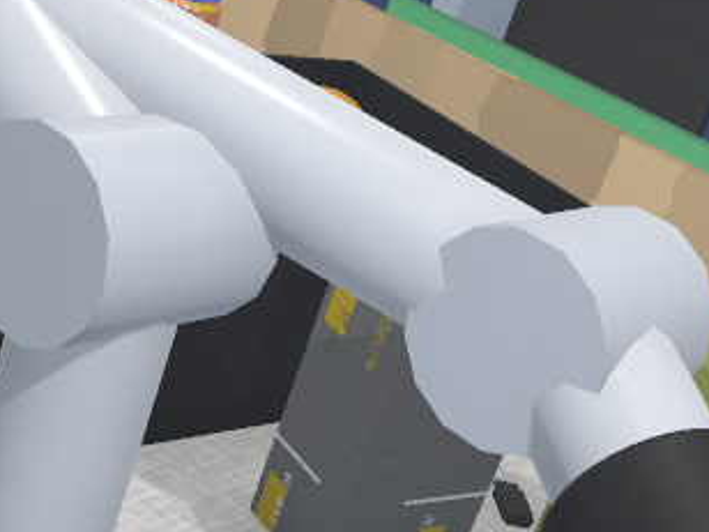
* **distance camera to the spot at (295, 498):** 65.1 cm
* **the plug located at (512, 505) z distance from camera:** 75.1 cm
* **Euclidean distance the plug located at (512, 505) to the spot at (295, 498):** 15.2 cm
* **camera depth of the spot at (263, 233):** 47.8 cm
* **the spot at (206, 369) depth from viewpoint:** 70.4 cm
* **distance from camera to the spot at (424, 480):** 64.4 cm
* **depth offset the spot at (378, 95) relative to the spot at (456, 494):** 36.3 cm
